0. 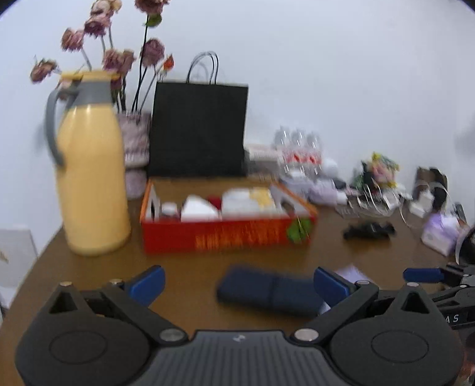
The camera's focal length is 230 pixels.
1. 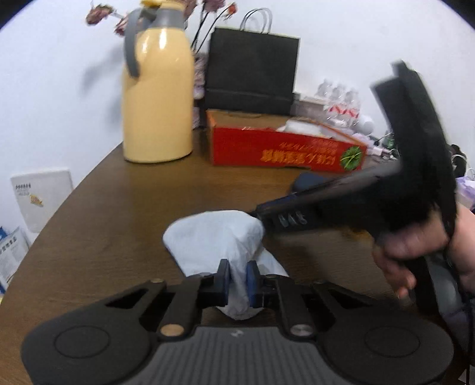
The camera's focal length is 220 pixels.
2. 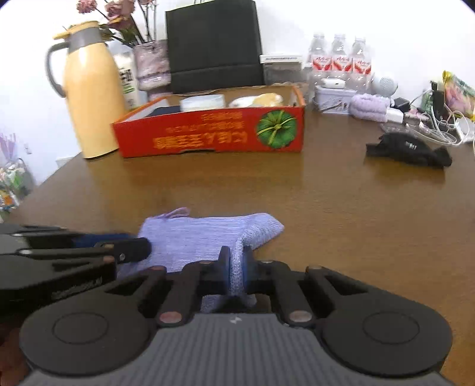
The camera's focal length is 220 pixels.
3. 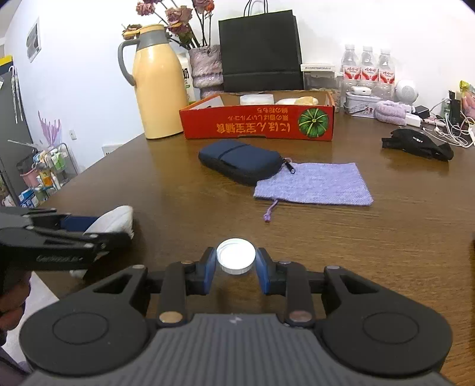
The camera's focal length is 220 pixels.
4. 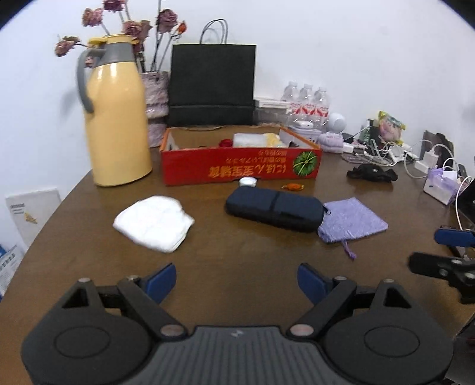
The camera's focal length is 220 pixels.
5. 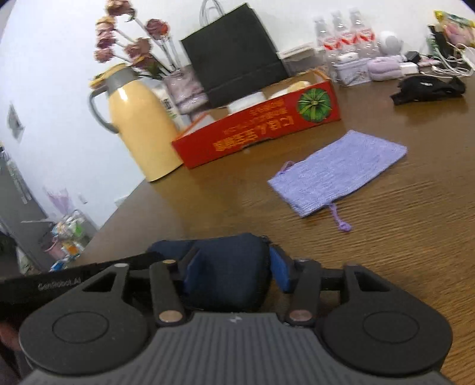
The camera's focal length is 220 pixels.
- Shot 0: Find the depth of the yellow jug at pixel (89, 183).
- 0.31 meters
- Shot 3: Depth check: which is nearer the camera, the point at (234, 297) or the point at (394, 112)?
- the point at (234, 297)
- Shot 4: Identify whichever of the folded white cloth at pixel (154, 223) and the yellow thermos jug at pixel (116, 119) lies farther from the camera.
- the yellow thermos jug
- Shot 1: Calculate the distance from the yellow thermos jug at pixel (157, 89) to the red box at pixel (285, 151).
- 0.24 meters
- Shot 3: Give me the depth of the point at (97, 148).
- 1.23 meters
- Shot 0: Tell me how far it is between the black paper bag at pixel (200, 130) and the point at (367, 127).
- 0.69 meters
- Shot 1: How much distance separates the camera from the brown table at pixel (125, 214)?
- 0.23 meters
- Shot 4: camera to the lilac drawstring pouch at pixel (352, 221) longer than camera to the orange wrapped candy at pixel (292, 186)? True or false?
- false
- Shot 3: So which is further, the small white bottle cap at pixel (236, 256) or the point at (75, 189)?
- the point at (75, 189)
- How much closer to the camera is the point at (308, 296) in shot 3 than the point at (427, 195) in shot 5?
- 0.07 meters
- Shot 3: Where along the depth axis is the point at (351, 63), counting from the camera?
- 0.54 meters
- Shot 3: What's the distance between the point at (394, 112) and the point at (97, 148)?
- 1.57 meters
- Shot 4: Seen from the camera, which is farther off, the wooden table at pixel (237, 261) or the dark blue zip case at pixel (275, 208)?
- the dark blue zip case
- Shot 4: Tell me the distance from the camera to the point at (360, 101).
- 0.74 meters
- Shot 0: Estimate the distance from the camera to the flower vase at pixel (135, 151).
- 0.55 meters
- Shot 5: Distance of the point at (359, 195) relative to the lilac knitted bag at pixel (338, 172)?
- 0.04 meters
